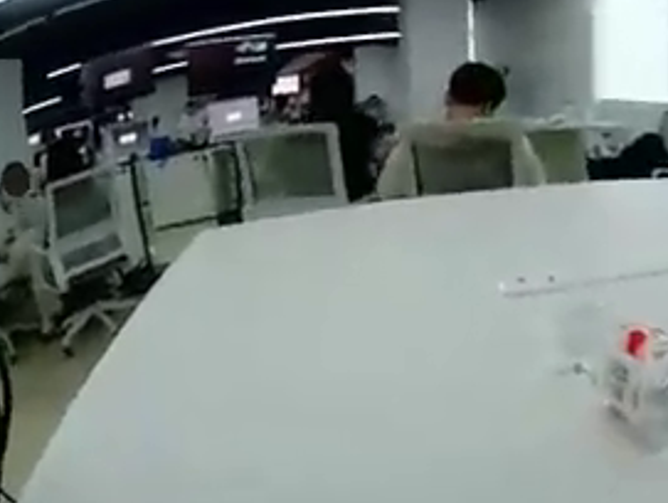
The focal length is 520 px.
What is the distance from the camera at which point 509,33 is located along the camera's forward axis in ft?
19.292

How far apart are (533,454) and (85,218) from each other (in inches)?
113.51

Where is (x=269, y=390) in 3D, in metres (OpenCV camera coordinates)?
(-0.056, 0.109, 0.412)

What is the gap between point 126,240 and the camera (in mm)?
3320

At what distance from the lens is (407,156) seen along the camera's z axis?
1974 millimetres

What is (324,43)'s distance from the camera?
613.5cm

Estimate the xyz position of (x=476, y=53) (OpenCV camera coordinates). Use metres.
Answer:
(1.720, -2.660, 6.396)

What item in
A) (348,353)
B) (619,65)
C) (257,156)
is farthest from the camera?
(619,65)

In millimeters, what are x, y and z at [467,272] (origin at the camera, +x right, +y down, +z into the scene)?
(158, 25, 603)

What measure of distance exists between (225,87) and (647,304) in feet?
10.717

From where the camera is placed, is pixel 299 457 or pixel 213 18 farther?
pixel 213 18

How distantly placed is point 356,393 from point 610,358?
188mm

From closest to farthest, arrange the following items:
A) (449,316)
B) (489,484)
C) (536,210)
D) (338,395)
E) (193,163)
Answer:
(489,484)
(338,395)
(449,316)
(536,210)
(193,163)

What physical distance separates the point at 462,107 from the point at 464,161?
0.210m

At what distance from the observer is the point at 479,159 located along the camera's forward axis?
6.249ft

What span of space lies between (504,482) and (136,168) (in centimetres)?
370.1

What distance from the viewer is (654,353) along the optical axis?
10.17 inches

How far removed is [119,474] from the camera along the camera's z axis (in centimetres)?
33.0

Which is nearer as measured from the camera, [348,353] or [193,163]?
[348,353]

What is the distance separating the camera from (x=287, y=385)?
0.416 metres

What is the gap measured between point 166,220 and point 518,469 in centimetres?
519.0

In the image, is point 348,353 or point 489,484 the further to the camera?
point 348,353

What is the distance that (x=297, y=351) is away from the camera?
474 millimetres
